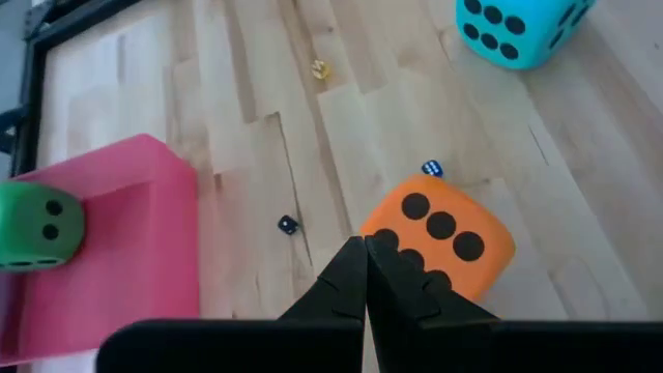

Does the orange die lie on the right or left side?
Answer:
right
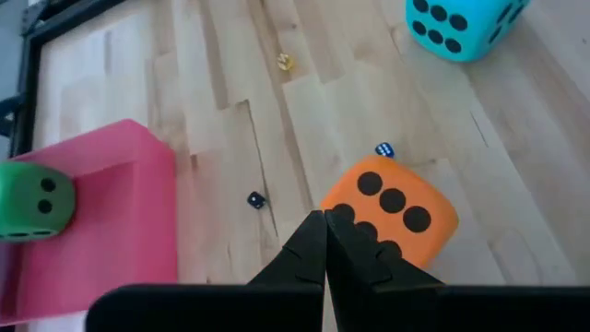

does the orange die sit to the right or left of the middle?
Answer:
right
